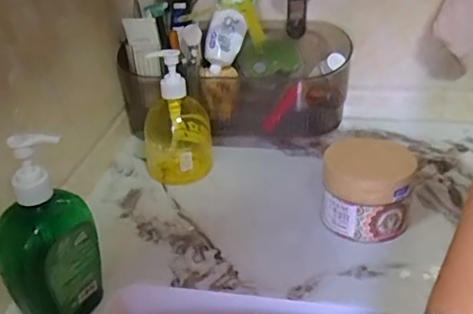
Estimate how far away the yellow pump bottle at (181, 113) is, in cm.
69.6
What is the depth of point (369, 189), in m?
0.562
